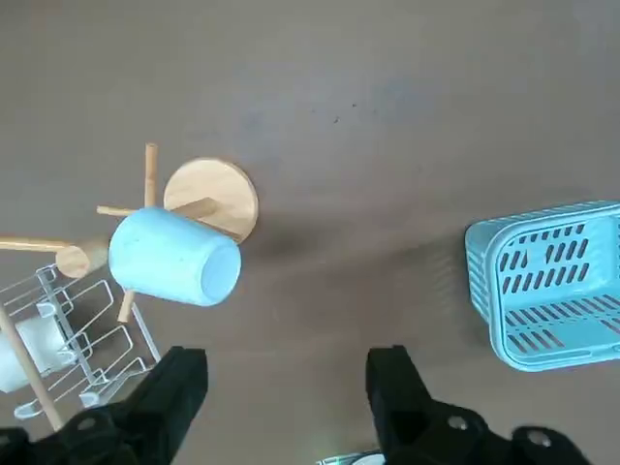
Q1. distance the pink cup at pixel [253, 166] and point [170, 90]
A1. I don't see any pink cup in this image.

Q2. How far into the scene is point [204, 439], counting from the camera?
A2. 0.702 m

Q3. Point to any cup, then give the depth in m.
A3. [175, 257], 0.285 m

